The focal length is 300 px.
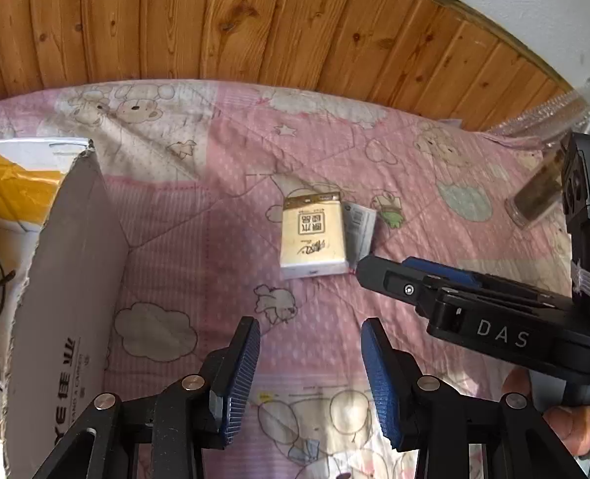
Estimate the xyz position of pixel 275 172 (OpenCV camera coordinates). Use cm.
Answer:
(-2.1, -7.0, 31.5)

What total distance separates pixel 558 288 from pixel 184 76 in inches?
26.77

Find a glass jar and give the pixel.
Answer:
[539, 196]

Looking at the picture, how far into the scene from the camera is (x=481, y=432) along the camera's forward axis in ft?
0.19

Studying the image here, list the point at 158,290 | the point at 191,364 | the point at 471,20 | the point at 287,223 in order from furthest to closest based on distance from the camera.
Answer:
the point at 471,20, the point at 287,223, the point at 158,290, the point at 191,364

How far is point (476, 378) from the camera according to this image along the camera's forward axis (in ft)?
0.82

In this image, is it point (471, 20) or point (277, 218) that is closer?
point (277, 218)

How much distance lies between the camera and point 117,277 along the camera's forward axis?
0.20 meters

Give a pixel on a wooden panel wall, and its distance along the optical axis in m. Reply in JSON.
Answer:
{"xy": [263, 19], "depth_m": 0.324}

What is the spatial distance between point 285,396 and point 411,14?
0.49m

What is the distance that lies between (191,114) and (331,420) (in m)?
0.36

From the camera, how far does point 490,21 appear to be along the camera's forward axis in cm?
31.6

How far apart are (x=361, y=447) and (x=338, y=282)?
0.14m

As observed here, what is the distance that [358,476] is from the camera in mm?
178

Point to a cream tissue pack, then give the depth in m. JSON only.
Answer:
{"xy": [312, 241], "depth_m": 0.245}

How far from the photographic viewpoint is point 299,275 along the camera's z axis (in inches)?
9.85

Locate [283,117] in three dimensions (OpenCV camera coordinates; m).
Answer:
(-0.016, -0.159, 0.373)

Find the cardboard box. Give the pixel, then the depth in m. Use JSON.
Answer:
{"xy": [61, 314], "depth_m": 0.117}

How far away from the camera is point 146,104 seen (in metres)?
0.33

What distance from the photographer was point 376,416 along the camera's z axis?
0.21 m

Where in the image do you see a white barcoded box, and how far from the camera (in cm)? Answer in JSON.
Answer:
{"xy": [359, 233], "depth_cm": 27.8}

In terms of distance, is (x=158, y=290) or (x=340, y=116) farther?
(x=340, y=116)
